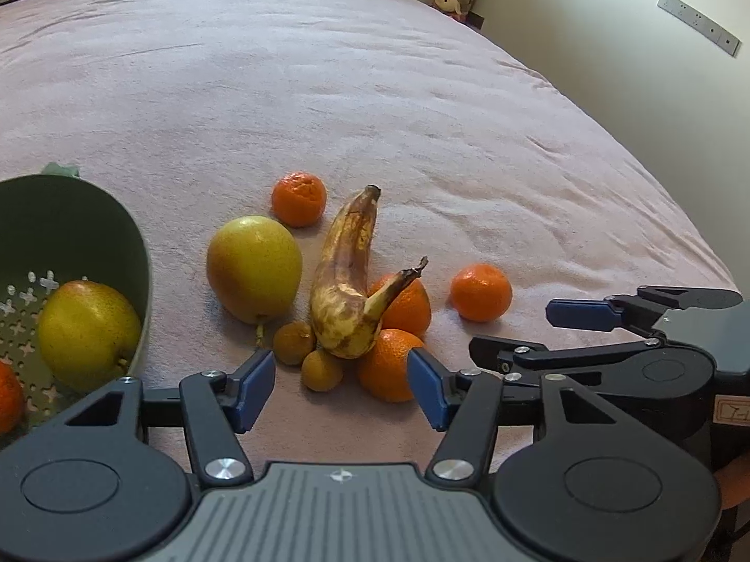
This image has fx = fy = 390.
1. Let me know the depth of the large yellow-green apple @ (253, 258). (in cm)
22.8 centimeters
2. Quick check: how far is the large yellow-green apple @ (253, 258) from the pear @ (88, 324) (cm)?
10.4 centimeters
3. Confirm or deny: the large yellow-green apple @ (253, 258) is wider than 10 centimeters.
No
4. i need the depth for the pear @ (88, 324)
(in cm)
16.8 centimeters
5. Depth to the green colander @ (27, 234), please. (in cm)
20.7 centimeters
